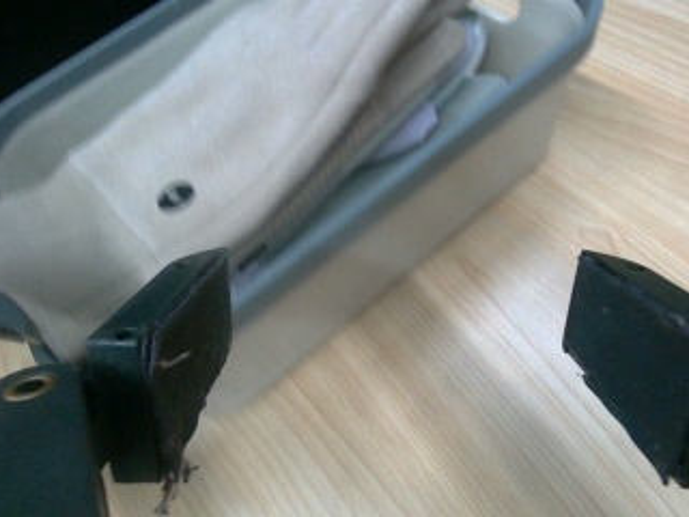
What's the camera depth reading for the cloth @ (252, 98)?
Around 0.210 metres.
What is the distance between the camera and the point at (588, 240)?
Looks like 0.234 metres.
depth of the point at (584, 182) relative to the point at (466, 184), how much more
I'd say 0.039 metres.
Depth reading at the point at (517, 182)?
That's 0.258 metres.
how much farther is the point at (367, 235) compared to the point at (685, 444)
Around 0.118 metres, I think.
